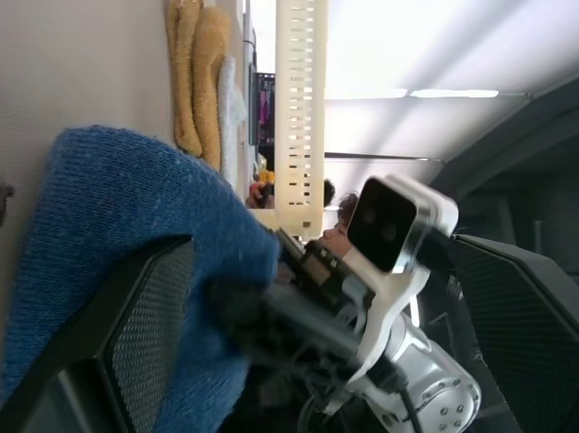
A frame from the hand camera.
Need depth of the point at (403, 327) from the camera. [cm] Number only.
22.6
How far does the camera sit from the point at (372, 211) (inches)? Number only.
7.9
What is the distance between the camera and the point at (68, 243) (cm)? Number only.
7.9
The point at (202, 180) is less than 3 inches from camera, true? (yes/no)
No.
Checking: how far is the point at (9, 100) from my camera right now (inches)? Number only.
3.0
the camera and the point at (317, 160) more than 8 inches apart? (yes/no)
Yes.
